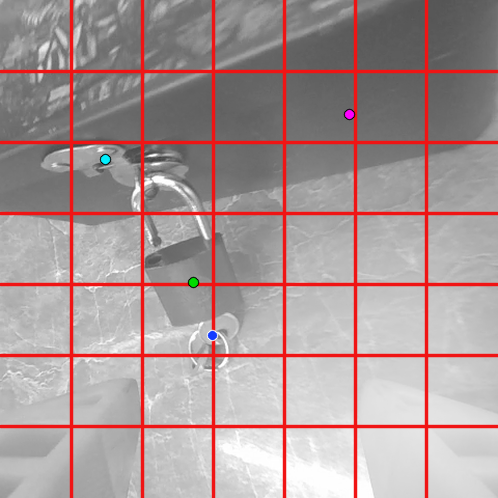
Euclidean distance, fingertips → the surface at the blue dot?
4.9 cm.

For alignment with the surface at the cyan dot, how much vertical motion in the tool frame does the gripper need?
Up 4.9 cm.

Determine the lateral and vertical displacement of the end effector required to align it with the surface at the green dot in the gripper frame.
Left 1.7 cm, up 1.1 cm.

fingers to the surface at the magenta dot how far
6.6 cm.

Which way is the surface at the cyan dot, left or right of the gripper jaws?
Left.

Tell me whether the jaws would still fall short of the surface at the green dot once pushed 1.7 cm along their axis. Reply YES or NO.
YES.

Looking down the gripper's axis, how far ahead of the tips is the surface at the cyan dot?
2.5 cm.

